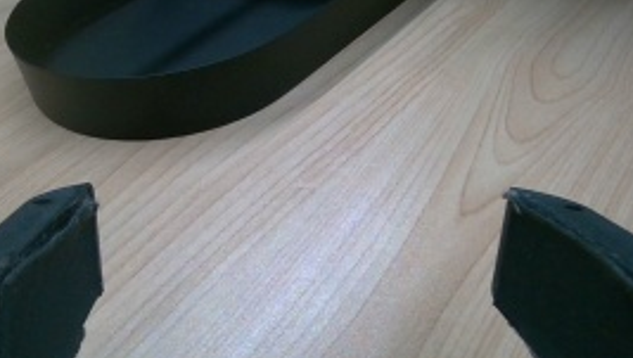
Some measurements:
The range from the camera to pixel (269, 55) is 22 cm.
The range from the camera to pixel (243, 129) is 22 cm.
The range from the camera to pixel (558, 32) is 27 cm.
